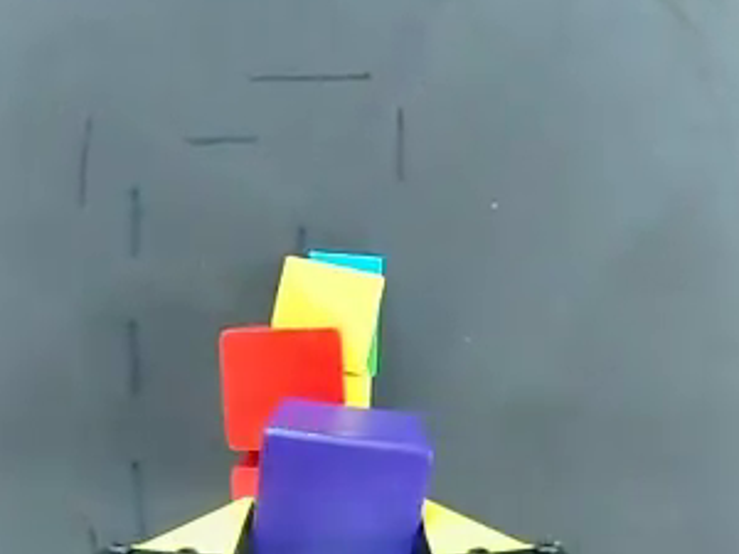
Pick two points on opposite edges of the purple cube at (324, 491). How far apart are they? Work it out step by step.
True size ≈ 3.1 cm
Endpoints: (256, 483), (422, 504)
Apparent size = √((422 − 256)² + (504 − 483)²) = 167 px
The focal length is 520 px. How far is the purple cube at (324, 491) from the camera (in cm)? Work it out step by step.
Depth = focal length × true size ÷ apparent size = 520 × 3.1 ÷ 167 = 9.7 cm
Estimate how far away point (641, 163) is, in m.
0.238
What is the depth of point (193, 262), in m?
0.243
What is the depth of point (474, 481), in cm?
24.2
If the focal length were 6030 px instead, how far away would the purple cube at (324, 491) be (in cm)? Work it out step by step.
Depth = focal length × true size ÷ apparent size = 6030 × 3.1 ÷ 167 = 111.9 cm
